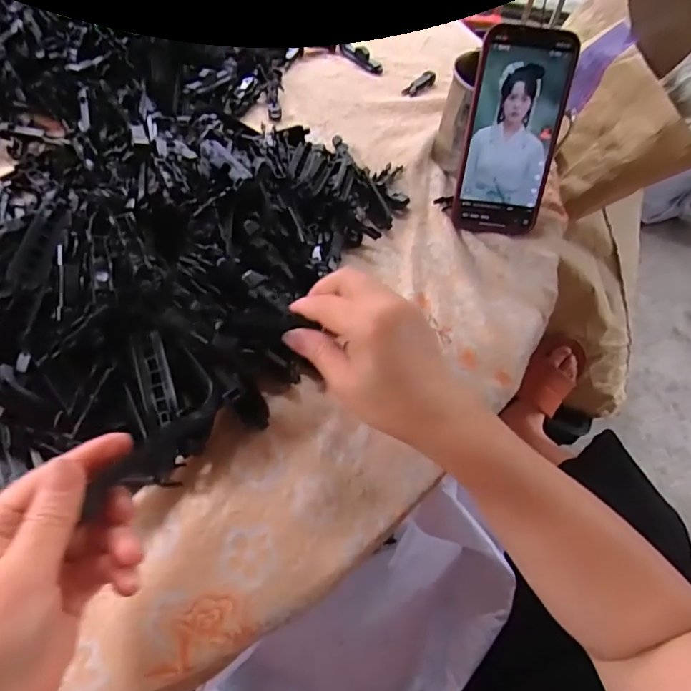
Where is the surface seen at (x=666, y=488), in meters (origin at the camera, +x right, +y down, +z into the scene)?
(0.738, 0.330, 1.151)

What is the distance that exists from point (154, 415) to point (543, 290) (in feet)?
1.031

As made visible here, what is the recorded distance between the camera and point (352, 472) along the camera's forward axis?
325 mm

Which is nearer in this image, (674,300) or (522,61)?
(522,61)

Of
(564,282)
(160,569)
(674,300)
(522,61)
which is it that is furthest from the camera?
(674,300)

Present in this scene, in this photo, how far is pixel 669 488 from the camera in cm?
114.4

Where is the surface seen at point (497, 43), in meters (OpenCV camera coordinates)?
(0.118, -0.234, 0.388)

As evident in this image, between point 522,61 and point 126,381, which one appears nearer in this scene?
point 126,381

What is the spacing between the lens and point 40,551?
0.687 ft

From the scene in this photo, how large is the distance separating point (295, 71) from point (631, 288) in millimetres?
583

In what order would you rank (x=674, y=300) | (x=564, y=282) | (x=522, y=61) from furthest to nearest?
1. (x=674, y=300)
2. (x=564, y=282)
3. (x=522, y=61)

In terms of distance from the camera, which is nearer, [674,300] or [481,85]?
[481,85]

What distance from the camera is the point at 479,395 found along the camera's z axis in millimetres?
353

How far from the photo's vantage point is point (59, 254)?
0.318 metres

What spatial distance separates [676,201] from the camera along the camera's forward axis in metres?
1.213

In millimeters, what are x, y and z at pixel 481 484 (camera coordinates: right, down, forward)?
(80, 82, 296)

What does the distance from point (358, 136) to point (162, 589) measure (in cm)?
43.5

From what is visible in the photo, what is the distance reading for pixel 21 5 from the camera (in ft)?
1.559

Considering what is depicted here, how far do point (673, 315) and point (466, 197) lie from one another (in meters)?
1.037

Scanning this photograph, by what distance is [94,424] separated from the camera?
0.305 m

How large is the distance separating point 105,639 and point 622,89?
0.580 m

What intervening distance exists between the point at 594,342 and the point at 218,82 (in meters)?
0.630

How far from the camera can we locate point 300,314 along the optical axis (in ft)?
1.037
